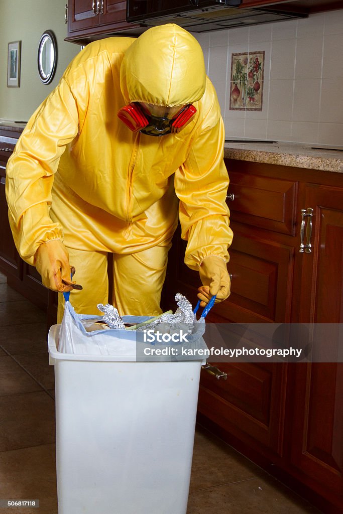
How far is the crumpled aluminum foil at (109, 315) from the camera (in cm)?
145.0
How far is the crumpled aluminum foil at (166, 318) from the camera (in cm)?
146.0
